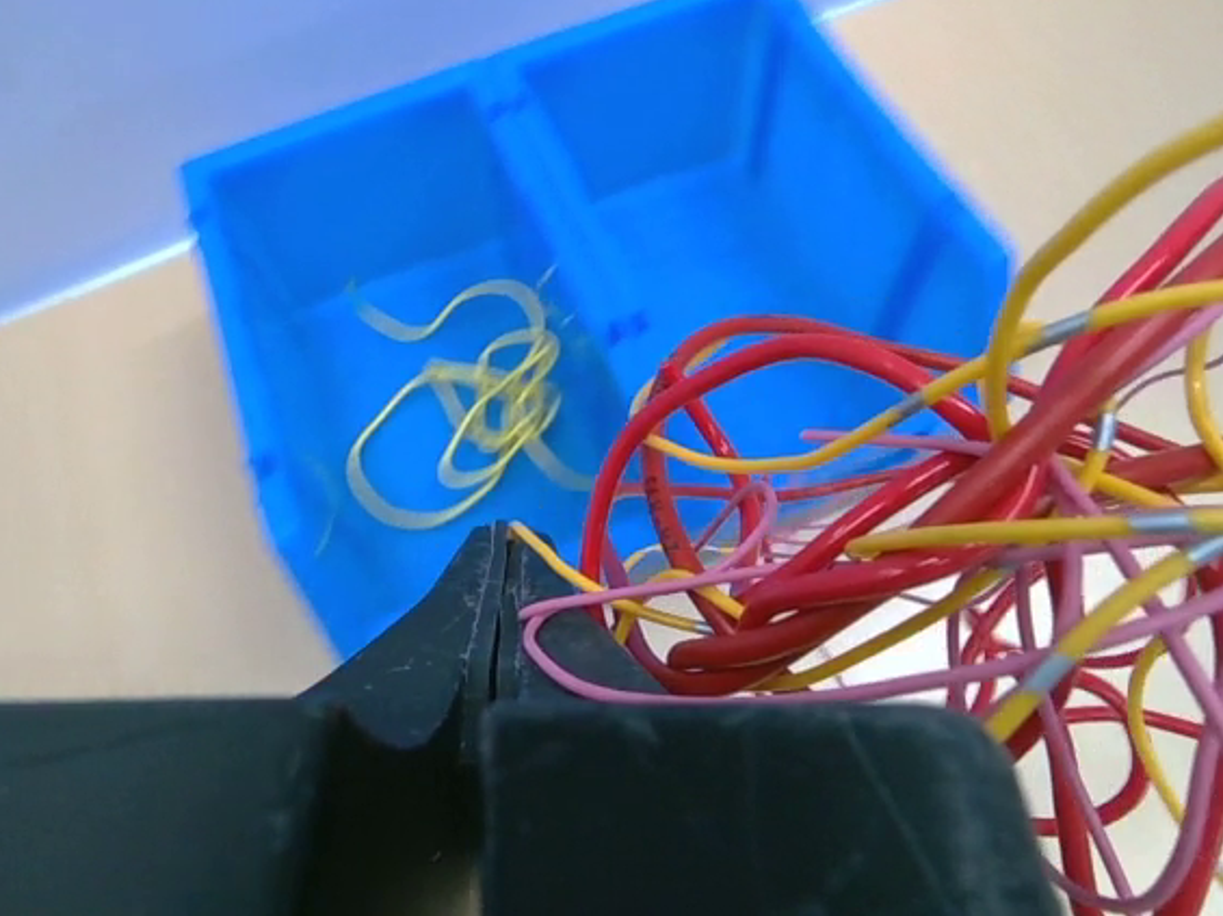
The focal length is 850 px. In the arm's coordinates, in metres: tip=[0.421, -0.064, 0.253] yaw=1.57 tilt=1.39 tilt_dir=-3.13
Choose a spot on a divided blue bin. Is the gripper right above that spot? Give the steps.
Divided blue bin: pixel (680, 152)
Where the gripper would land: (598, 761)
Error right in the image ≈ 0.062 m
Error up in the image ≈ 0.324 m
Image right, in the arm's axes = (cos(yaw), sin(yaw)) = (cos(1.57), sin(1.57)) = (0.001, 1.000)
Image up, in the arm's axes = (-sin(yaw), cos(yaw)) = (-1.000, 0.001)
Move = error right × image right + error up × image up = 0.062 × (0.001, 1.000) + 0.324 × (-1.000, 0.001) = (-0.324, 0.062) m
Goal = tip + move = (0.421, -0.064) + (-0.324, 0.062) = (0.097, -0.002) m
Length of the move = √((-0.324)² + 0.062²) = 0.330 m
Lined up (within 0.02 m)? 0.330 ≥ 0.02, so no
